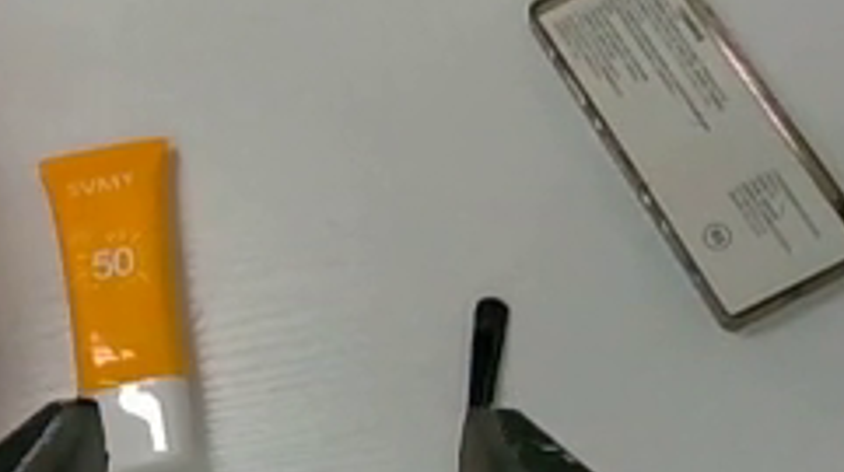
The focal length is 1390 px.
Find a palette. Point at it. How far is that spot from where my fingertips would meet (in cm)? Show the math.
Where the fingertips would meet: at (275, 436), depth ≈ 14.9 cm
Palette: at (705, 134), depth ≈ 43.6 cm
Forward = object depth - fingertip depth = 43.6 - 14.9 = 28.7 cm
Right of the fingertips ≈ 13.6 cm
Down from the fingertips ≈ -5.5 cm
Total distance = √(forward² + right² + down²) = √(28.7² + 13.6² + (-5.5)²) = 32.2 cm
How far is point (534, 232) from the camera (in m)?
0.45
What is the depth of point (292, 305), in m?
0.45
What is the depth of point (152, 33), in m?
0.50
